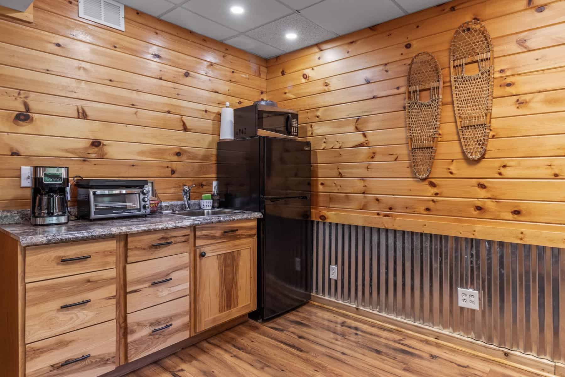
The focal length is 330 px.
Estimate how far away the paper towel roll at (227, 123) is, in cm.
313.1
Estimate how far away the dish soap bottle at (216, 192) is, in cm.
310.5
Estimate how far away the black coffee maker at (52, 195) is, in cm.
195.1
